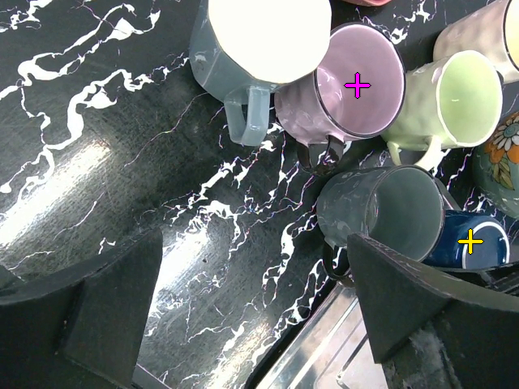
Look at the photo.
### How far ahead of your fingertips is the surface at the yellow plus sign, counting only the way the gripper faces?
3.3 in

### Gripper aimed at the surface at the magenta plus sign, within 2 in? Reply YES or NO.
NO

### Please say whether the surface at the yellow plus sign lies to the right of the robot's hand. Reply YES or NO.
YES

